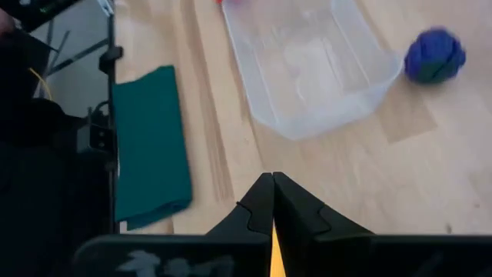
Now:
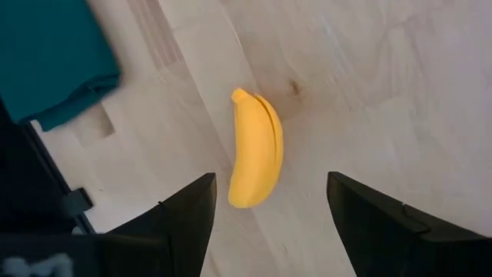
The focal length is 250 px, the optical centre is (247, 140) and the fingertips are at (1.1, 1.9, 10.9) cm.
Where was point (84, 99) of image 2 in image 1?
[163, 212]
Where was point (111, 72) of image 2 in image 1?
[187, 198]
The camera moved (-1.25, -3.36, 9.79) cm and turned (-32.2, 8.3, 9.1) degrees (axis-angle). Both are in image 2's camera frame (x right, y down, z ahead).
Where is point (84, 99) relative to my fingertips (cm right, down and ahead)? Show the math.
Match in image 1: (163, 212)
Lens distortion: small
Corrected for the turn = (163, 212) rotated by (32.2, -8.3, -9.1) degrees = (123, 84)
Parallax in x = 123 − 84 = 39 px
Pixels from centre = 123 − 247 = -124 px
Depth = (focal length × move right − pixels from centre × move ahead) / parallax = (250 × (-1.25) − (-124) × 9.79) / 39 = (-312.5 − (-1213.96)) / 39 = 901.46 / 39 = 23.1 cm
Right of the camera ≈ -15.3 cm
Down from the camera ≈ -3.8 cm
From the fingertips = (right, down, depth) − fingertips = (-15.3, -3.8, 23.1) − (1.1, 1.9, 10.9) = (-16.4, -5.7, 12.2) cm
Would the fingertips close on that exact spot? no
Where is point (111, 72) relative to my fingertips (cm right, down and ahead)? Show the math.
Match in image 1: (187, 198)
Lens distortion: small
Corrected for the turn = (187, 198) rotated by (32.2, -8.3, -9.1) degrees = (144, 66)
Parallax in x = 144 − 111 = 33 px
Pixels from centre = 144 − 247 = -103 px
Depth = (focal length × move right − pixels from centre × move ahead) / parallax = (250 × (-1.25) − (-103) × 9.79) / 33 = (-312.5 − (-1008.37)) / 33 = 695.87 / 33 = 21.1 cm
Right of the camera = (x − centre x) × depth / focal length = (111 − 247) × 21.1 / 250 = -11.5 cm
Down from the camera = (y − centre y) × depth / focal length = (72 − 140) × 21.1 / 250 = -5.7 cm
From the fingertips = (right, down, depth) − fingertips = (-11.5, -5.7, 21.1) − (1.1, 1.9, 10.9) = (-12.6, -7.6, 10.2) cm
Would the fingertips close on that exact spot? no
